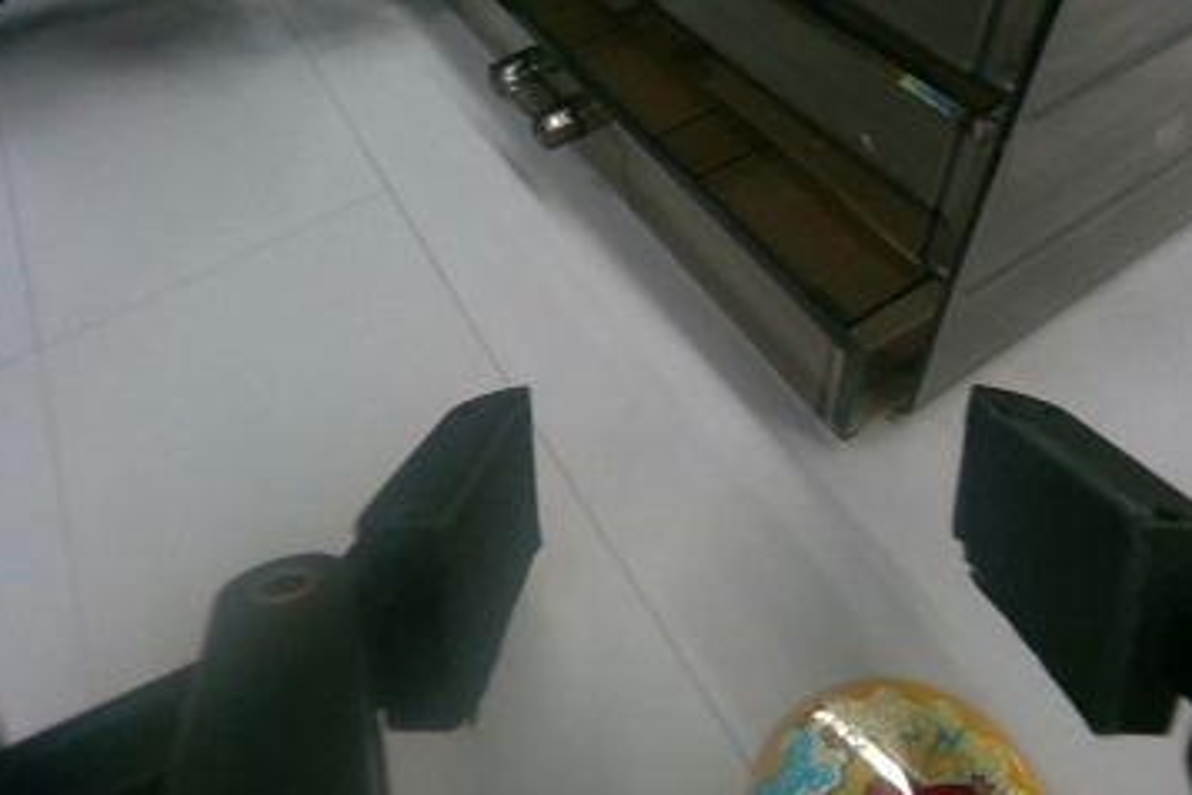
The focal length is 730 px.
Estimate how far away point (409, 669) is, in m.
0.068
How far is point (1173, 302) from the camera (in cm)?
15.6
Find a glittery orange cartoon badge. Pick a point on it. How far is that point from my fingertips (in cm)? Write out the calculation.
Where the fingertips would meet: at (740, 439), depth ≈ 11.2 cm
Glittery orange cartoon badge: at (883, 739), depth ≈ 10.9 cm
Ahead = object depth - fingertip depth = 10.9 - 11.2 = -0.3 cm
Right of the fingertips ≈ 2.1 cm
Down from the fingertips ≈ 4.5 cm
Straight-line distance = √(ahead² + right² + down²) = √((-0.3)² + 2.1² + 4.5²) = 5.0 cm
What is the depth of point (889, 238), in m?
0.121
